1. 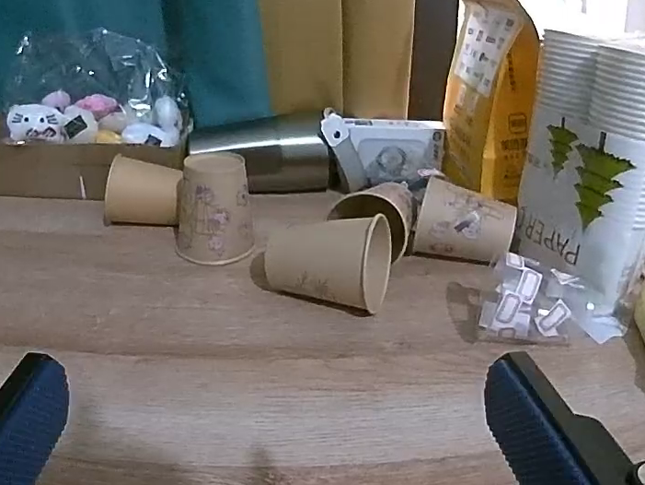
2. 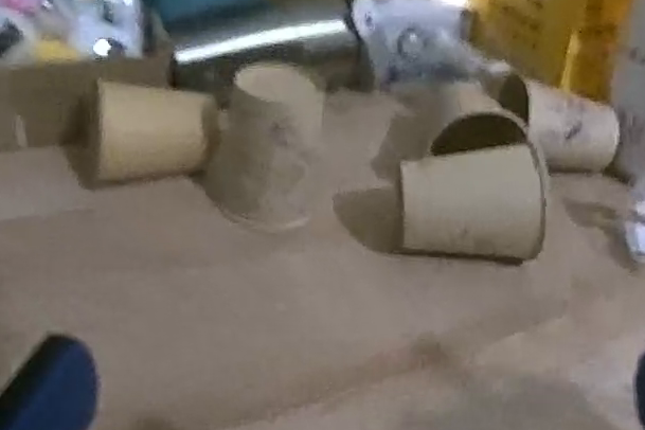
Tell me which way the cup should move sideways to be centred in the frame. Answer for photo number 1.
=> Right.
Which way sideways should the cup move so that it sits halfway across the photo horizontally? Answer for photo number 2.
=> Left.
